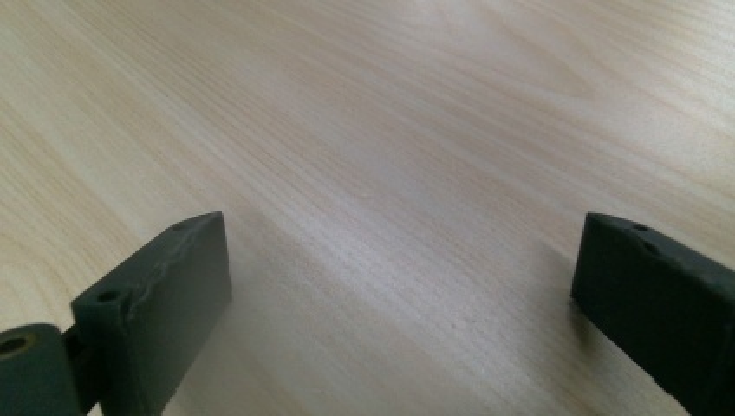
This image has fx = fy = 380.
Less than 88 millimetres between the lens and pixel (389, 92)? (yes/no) no
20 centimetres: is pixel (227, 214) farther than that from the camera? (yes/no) no
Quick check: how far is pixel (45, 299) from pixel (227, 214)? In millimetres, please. 56 millimetres
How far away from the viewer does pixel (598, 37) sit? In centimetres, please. 18.0 centimetres
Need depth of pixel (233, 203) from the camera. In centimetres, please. 12.6 centimetres
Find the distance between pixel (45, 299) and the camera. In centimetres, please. 11.0 centimetres
